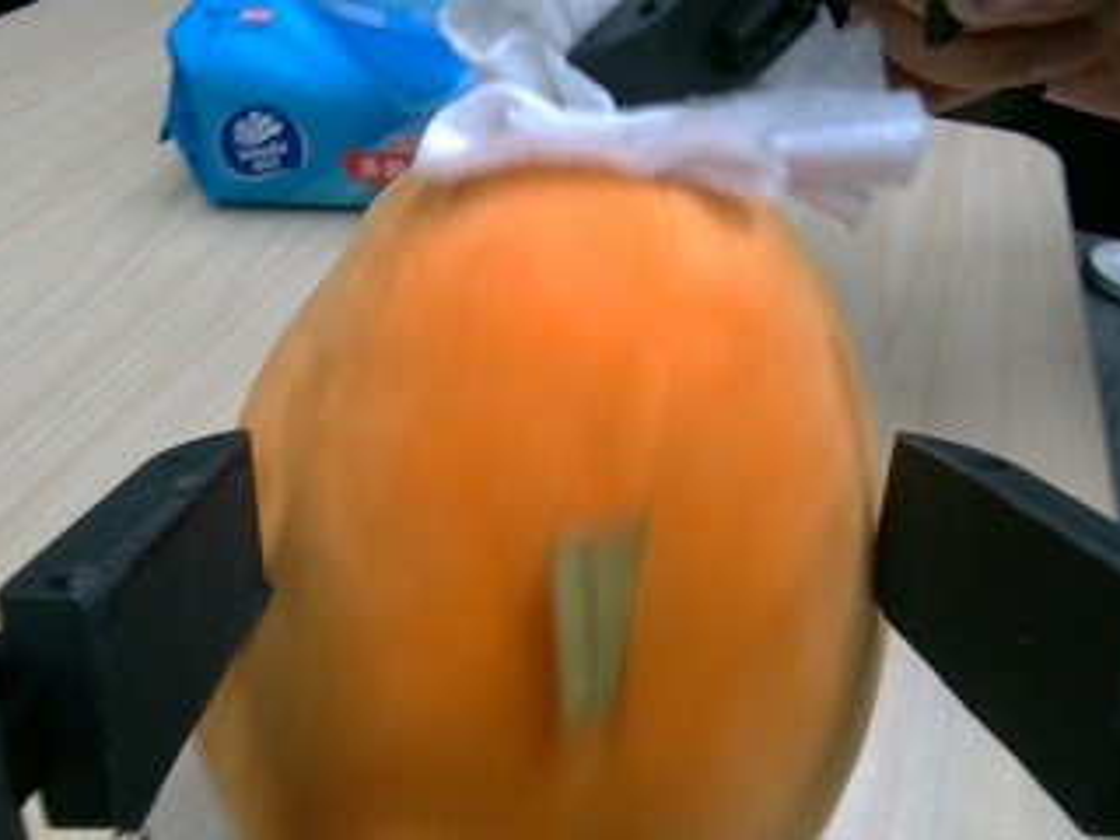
Q: If the image is read out row by row starting from the top, is the yellow tag near (596,551) reached before the plush near (558,358)? Return JSON.
A: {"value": "no"}
Q: Trimming the picture strip by strip from its top, does the plush near (558,358) survive longer than the yellow tag near (596,551)? Return JSON.
A: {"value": "no"}
